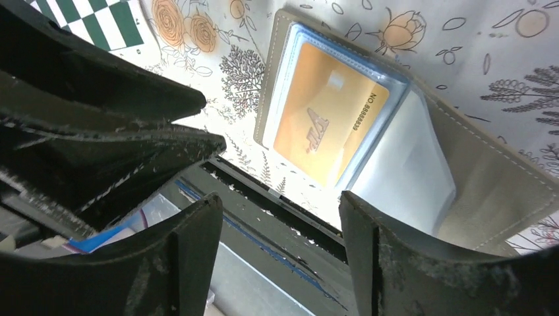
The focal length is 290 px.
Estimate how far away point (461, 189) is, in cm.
14.1
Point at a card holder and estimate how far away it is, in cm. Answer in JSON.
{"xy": [472, 228], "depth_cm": 14.5}
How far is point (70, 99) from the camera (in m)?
0.142
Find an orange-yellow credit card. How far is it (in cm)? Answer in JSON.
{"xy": [336, 100], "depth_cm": 16.0}
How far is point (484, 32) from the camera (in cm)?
11.4
